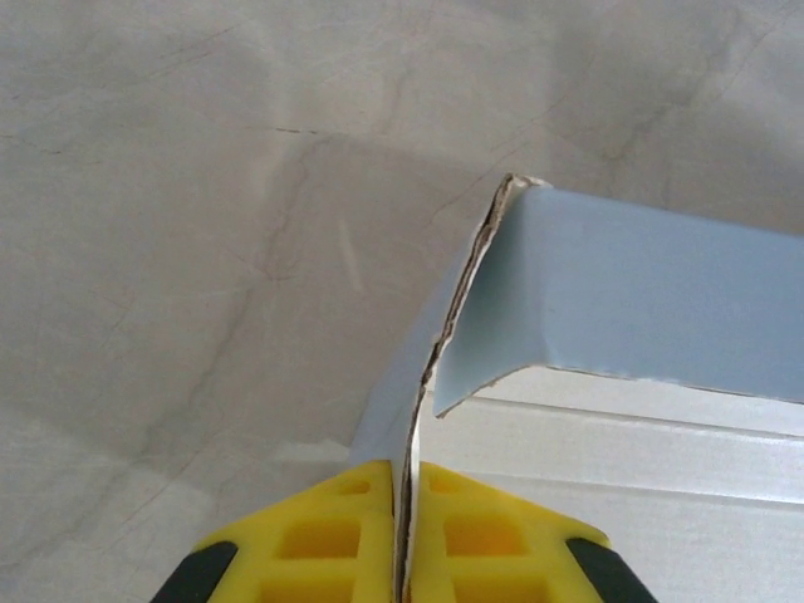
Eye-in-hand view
> Measured horizontally, which side edge of the photo is a longer distance from the paper box located at x=618, y=339: right or left?
left
> Which vertical line of a 3x3 composition grid lies closer to the paper box located at x=618, y=339: right or left?
right
> Pushing it toward the image centre, which direction does the cardboard located at x=604, y=289 go: right or left?
left
